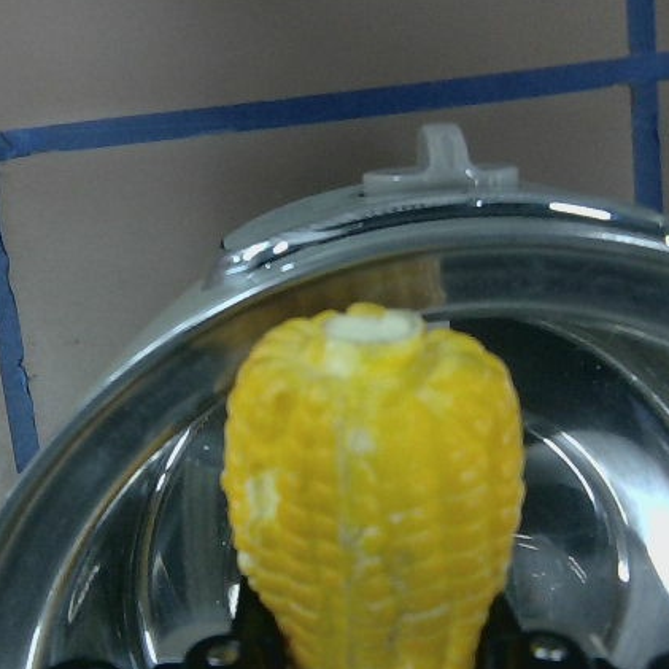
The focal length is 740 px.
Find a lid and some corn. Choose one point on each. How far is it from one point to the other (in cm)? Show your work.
Lid: at (652, 579), depth ≈ 24.2 cm
Corn: at (372, 475), depth ≈ 11.7 cm
Difference across the image ≈ 12.0 cm
Depth difference = 24.2 - 11.7 = 12.5 cm
Total distance = √(difference across the image² + depth difference²) = √(12.0² + 12.5²) = 17.3 cm
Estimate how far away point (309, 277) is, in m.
0.141
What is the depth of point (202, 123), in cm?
26.4
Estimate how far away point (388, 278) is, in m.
0.143
